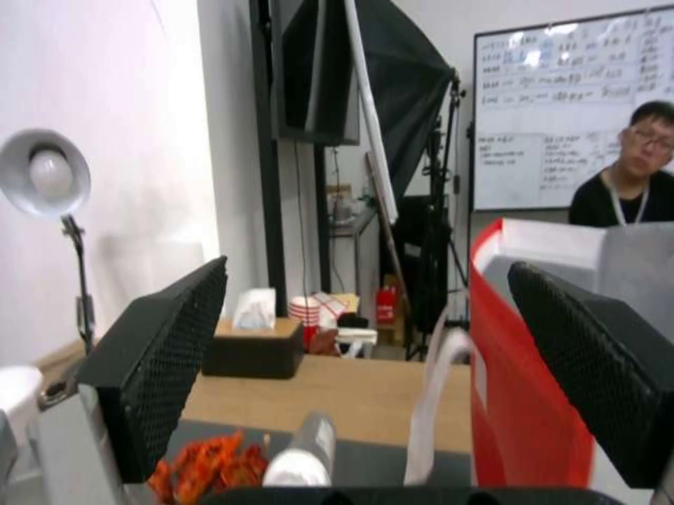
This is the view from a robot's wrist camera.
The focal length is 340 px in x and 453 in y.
Input: Pick the farther one: the point at (364, 36) or the point at (571, 107). Use a full sentence.
Output: Comparing the point at (364, 36) with the point at (571, 107), the object at greater depth is the point at (571, 107).
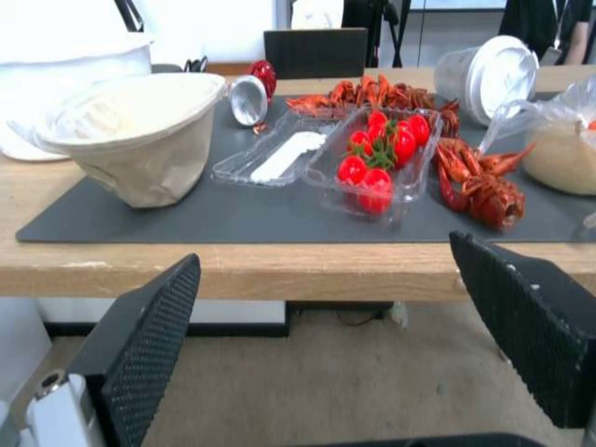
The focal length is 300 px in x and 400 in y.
Input: Pick the farther one: the point at (171, 32) or the point at (229, 350). Use a full sentence.
Output: Comparing the point at (171, 32) with the point at (229, 350), the object at greater depth is the point at (229, 350).
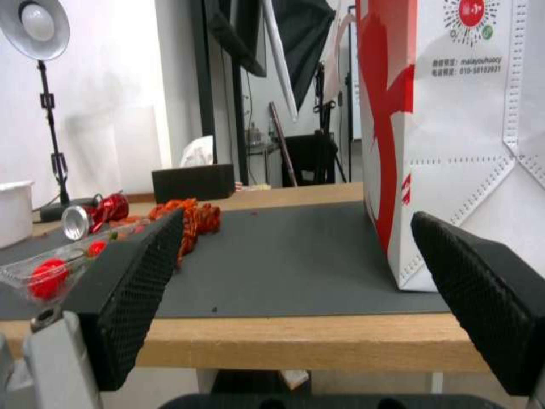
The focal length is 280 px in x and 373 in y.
Input: Pick the farther one: the point at (56, 173) or the point at (493, 138). Use a full sentence.
Output: Comparing the point at (56, 173) with the point at (493, 138), the object at greater depth is the point at (56, 173).
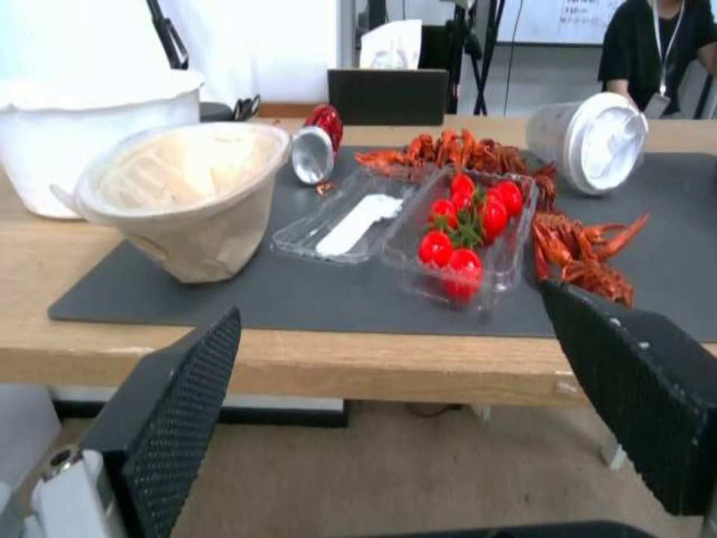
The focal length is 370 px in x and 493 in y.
Input: Pick the farther one: the point at (540, 93) or the point at (622, 52). Use a full sentence.
Output: Comparing the point at (540, 93) with the point at (622, 52), the object at greater depth is the point at (540, 93).
